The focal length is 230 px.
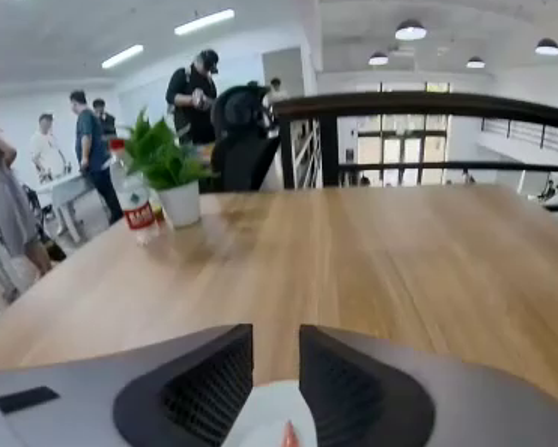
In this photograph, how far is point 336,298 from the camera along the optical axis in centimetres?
31.4

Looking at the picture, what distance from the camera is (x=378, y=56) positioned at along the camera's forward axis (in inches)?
207.27

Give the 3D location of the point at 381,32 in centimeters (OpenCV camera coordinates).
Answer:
(306.8, -561.1, 518.2)

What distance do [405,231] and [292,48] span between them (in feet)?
18.325

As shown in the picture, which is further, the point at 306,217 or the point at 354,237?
the point at 306,217

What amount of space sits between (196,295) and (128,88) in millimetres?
7545

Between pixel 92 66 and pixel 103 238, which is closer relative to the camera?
pixel 103 238

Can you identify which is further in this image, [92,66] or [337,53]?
[337,53]

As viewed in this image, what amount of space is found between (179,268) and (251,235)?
17.1cm

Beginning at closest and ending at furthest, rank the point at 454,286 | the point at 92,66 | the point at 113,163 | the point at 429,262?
the point at 454,286
the point at 429,262
the point at 113,163
the point at 92,66

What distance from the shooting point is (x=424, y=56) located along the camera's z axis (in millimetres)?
5312

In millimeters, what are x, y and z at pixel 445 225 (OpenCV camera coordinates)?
(370, 6, 443)

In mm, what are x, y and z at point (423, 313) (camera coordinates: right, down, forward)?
(191, 120, 264)

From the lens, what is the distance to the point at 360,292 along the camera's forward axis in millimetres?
319

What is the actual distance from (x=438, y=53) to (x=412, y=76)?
1.118 meters

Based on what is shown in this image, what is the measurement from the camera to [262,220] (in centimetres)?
56.9

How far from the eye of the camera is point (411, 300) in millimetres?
288

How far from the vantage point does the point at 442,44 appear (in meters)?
4.820

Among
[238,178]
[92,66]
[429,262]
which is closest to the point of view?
[429,262]

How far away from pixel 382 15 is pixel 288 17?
2.618m

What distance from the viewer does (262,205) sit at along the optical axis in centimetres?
65.2

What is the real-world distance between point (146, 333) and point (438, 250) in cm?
50.3

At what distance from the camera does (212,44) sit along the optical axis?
173.39 inches
